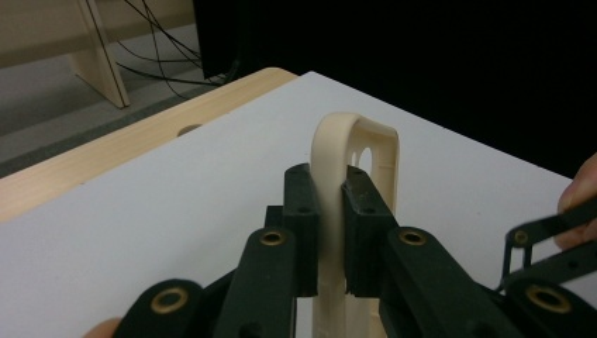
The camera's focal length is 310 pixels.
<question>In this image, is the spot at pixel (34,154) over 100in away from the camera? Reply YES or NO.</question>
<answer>NO</answer>
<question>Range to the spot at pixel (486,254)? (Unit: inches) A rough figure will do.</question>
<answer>approx. 12in</answer>
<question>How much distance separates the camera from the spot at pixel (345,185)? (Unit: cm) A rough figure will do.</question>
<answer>approx. 10cm</answer>
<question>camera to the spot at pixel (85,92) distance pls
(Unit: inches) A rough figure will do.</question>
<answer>approx. 66in</answer>
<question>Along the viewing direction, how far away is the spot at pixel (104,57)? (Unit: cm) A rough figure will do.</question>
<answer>approx. 140cm</answer>
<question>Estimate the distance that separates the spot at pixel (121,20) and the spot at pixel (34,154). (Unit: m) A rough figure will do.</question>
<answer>approx. 0.70m</answer>
